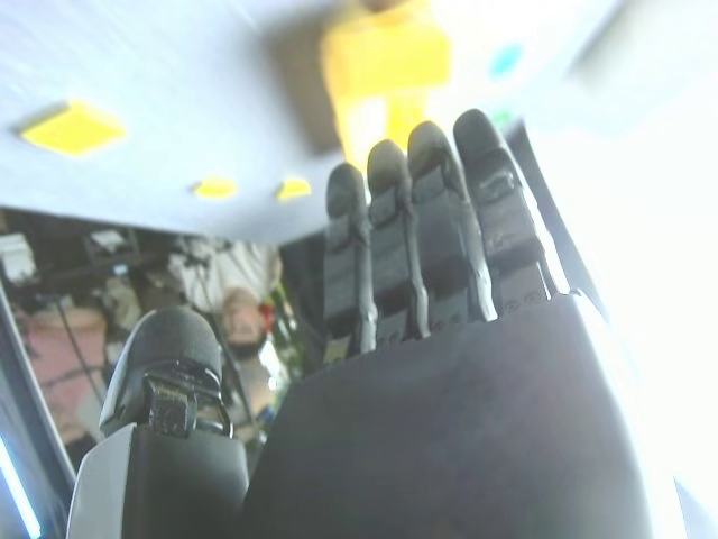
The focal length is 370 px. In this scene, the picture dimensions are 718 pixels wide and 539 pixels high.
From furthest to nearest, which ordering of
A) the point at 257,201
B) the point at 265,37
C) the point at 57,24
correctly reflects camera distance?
1. the point at 257,201
2. the point at 265,37
3. the point at 57,24

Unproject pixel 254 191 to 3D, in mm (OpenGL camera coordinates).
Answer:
(-145, 107, -414)

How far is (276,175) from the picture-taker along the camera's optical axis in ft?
1.313

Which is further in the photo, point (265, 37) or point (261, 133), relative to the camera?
point (261, 133)

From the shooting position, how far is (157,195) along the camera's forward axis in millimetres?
338

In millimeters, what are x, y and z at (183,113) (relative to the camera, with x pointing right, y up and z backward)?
(-139, 120, -255)

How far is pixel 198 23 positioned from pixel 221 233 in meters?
0.320

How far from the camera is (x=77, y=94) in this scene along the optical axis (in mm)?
204

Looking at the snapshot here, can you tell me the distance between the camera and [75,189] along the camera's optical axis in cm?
27.7

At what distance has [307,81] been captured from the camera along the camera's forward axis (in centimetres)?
27.9

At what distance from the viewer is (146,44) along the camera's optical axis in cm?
19.4

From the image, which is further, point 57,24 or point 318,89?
point 318,89

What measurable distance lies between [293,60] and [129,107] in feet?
0.356

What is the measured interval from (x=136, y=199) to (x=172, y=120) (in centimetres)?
10.8

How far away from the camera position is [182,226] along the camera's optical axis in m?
0.420

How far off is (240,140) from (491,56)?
249 mm

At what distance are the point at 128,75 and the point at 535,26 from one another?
0.334 meters

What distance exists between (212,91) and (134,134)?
63mm

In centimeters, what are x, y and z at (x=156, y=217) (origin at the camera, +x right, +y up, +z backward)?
(-22.9, 7.0, -37.3)

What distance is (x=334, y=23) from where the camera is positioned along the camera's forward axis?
0.236m

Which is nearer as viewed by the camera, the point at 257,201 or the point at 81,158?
the point at 81,158

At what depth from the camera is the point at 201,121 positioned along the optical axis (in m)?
0.270

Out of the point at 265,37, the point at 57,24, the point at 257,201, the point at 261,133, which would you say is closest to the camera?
the point at 57,24
